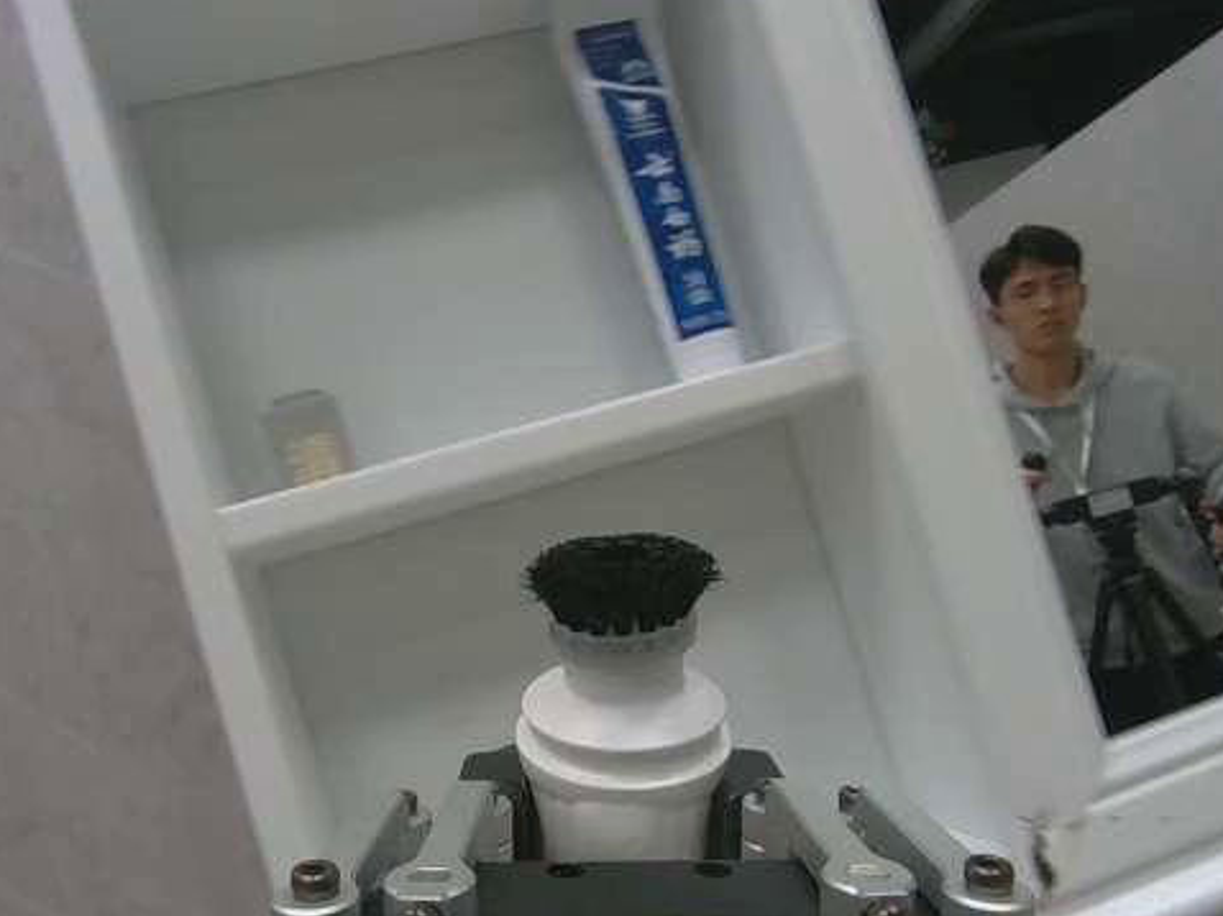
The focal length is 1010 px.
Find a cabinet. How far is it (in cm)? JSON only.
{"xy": [484, 454], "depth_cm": 35.4}
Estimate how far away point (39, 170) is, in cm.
42.7
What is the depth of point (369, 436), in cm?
43.5
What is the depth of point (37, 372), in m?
0.42
